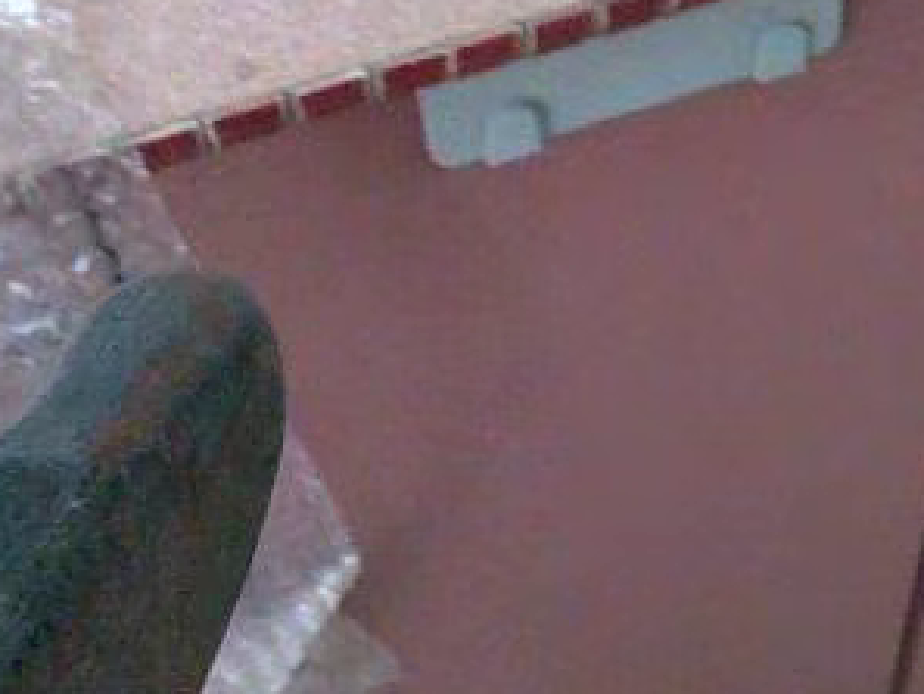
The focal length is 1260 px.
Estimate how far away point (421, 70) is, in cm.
31.6
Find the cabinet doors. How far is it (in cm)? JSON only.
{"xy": [664, 418], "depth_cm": 53.4}
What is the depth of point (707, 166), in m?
0.447
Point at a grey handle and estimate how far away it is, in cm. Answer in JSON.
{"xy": [633, 88], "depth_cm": 40.6}
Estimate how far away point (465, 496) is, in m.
0.510
